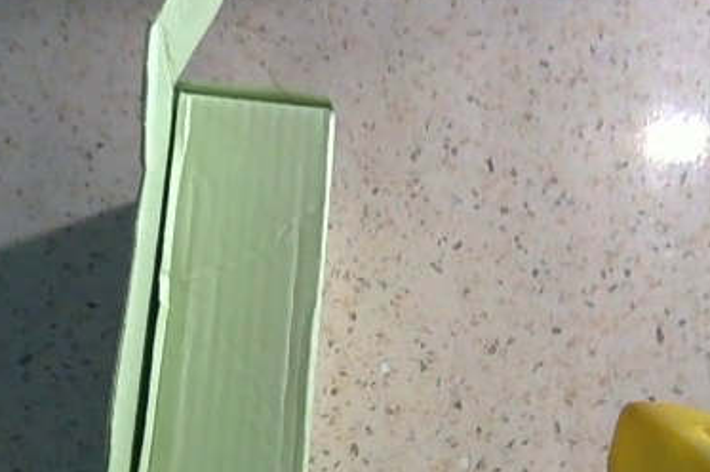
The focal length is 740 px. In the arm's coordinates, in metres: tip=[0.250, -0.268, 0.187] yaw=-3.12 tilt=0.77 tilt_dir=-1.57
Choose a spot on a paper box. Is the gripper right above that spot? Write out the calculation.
Paper box: pixel (216, 370)
Spot straight below the gripper: (273, 423)
Gap right in the picture: about -0.013 m
Gap up in the picture: about 0.011 m
Picture right, in the arm's axes = (cos(yaw), sin(yaw)) = (cos(-3.12), sin(-3.12)) = (-1.000, -0.022)
Picture up, in the arm's axes = (-sin(yaw), cos(yaw)) = (0.022, -1.000)
Move = gap right * picture right + gap up * picture up = -0.013 * (-1.000, -0.022) + 0.011 * (0.022, -1.000) = (0.013, -0.011) m
Target = tip + move = (0.250, -0.268) + (0.013, -0.011) = (0.263, -0.279) m
Length of the move = sqrt(0.013^2 + (-0.011)^2) = 0.017 m
Lined up (within 0.02 m)? 0.017 < 0.02, so yes
